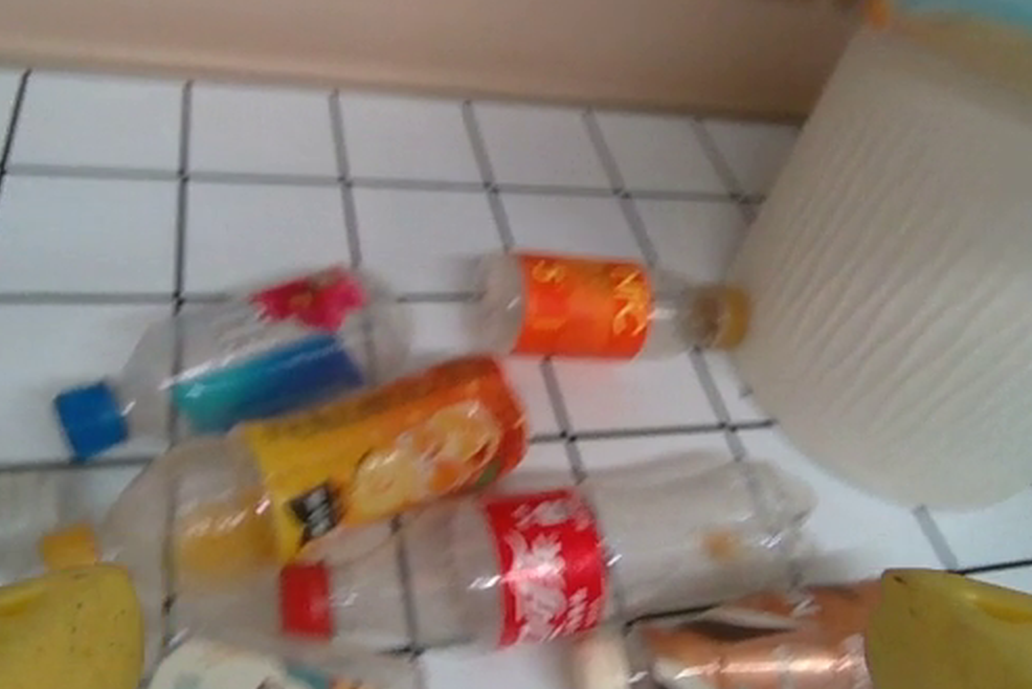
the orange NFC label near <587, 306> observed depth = 17.2 inches
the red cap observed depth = 12.4 inches
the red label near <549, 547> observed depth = 13.0 inches
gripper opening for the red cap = 0.8 inches
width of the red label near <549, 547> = 1.7 inches
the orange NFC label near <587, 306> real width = 2.0 inches
